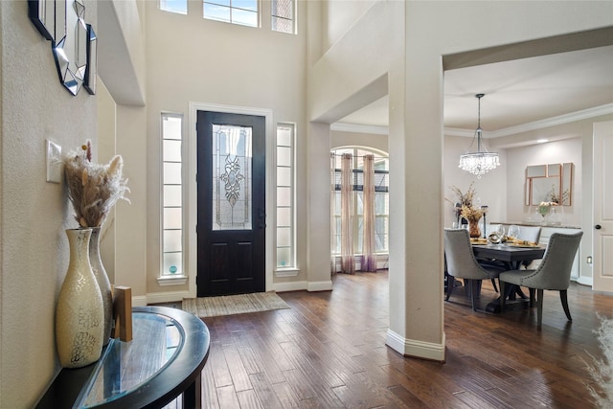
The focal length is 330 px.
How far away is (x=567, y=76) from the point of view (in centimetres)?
388

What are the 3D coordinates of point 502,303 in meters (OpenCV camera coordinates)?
(2.29, 1.15, 3.90)

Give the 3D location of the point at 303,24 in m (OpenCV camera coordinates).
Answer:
(-0.05, -2.65, 4.92)

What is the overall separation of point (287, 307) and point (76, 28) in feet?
11.4

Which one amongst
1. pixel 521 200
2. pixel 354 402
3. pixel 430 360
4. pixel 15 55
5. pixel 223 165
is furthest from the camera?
pixel 521 200

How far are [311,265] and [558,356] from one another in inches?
115

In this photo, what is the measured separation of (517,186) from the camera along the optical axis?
272 inches

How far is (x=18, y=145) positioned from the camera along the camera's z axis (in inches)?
32.2

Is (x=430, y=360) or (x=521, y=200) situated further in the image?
(x=521, y=200)

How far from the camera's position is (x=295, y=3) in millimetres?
4926

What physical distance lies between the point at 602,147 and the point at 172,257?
6.01m

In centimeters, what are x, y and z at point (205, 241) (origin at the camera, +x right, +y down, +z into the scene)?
(-134, 50, 444)

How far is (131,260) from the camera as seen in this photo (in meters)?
4.02

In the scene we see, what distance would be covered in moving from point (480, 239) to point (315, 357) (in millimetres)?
3133

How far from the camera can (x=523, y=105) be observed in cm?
507

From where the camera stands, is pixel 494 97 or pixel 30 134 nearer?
pixel 30 134

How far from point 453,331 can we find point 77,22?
364 centimetres

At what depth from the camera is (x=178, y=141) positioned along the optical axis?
4.39 meters

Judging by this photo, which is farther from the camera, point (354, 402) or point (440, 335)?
point (440, 335)

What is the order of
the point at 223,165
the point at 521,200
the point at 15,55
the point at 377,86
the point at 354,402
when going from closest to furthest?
the point at 15,55
the point at 354,402
the point at 377,86
the point at 223,165
the point at 521,200

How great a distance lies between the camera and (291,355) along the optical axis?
9.09 ft

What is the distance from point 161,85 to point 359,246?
14.2 feet

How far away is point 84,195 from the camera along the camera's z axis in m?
1.09
